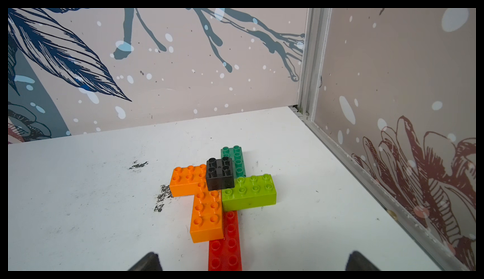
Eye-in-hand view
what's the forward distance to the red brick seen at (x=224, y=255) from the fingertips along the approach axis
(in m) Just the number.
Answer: 0.062
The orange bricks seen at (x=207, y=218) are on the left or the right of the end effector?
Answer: left
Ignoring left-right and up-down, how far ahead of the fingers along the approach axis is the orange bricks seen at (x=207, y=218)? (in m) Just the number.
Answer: 0.085
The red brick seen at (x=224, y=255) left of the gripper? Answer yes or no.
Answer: Yes.
